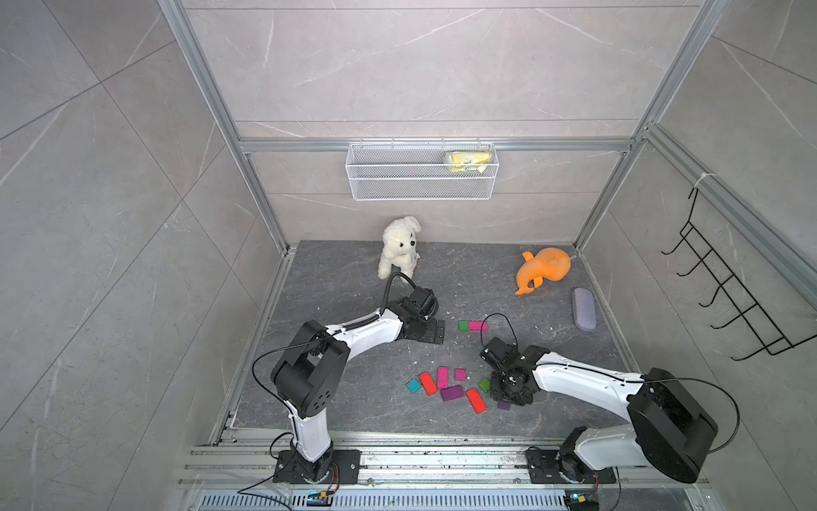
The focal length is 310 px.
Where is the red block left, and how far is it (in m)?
(430, 387), 0.874 m
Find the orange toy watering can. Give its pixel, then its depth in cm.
(552, 264), 107.4 cm
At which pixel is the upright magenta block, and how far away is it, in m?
(442, 371), 0.902 m
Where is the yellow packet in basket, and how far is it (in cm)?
(479, 161), 86.5 cm
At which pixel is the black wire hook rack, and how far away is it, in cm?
(698, 247), 76.0 cm
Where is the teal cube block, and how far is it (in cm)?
(413, 386), 86.9 cm
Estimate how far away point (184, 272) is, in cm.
75.0
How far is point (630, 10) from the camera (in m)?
0.710
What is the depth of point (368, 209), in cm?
114.9
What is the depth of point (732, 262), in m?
0.679
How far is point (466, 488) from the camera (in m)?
0.727
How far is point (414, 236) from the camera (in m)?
1.022
